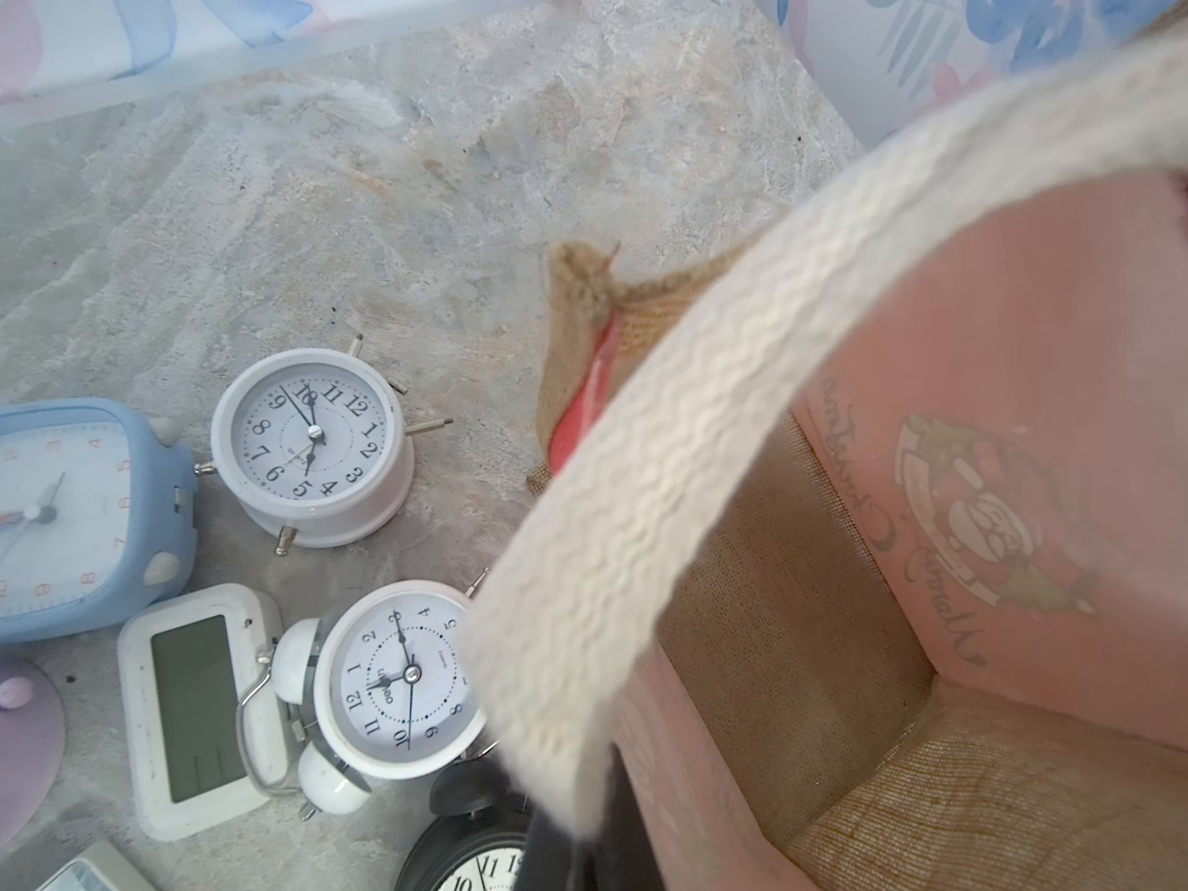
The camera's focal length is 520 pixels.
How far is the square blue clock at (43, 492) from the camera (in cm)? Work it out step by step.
Actual span ≈ 9.2 cm
Opposite edges: (43, 402), (43, 637)
Span in the image = 637 - 402 = 235 px
Depth = focal length × actual span / span in the image = 520 × 9.2 / 235 = 20.4 cm
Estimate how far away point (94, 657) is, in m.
0.236
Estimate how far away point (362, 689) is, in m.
0.221
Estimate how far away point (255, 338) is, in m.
0.292
